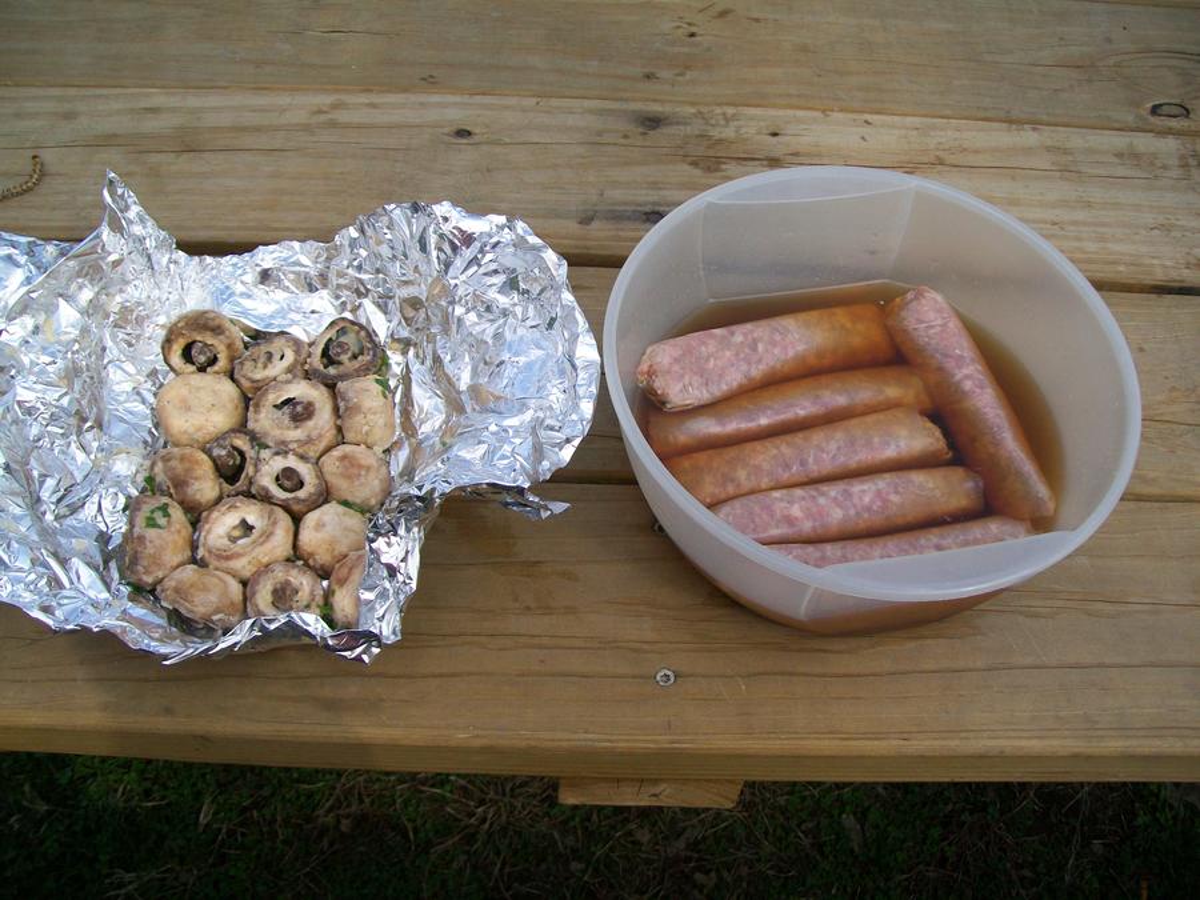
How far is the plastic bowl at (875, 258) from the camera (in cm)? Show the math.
Endpoints: (608, 396), (1142, 396)
Real span ≈ 27.1 cm
Span in the image = 1142 − 608 = 534 px
Focal length ≈ 1180 px
Distance = focal length × real span ÷ span in the image = 1180 × 27.1 ÷ 534 = 59.9 cm
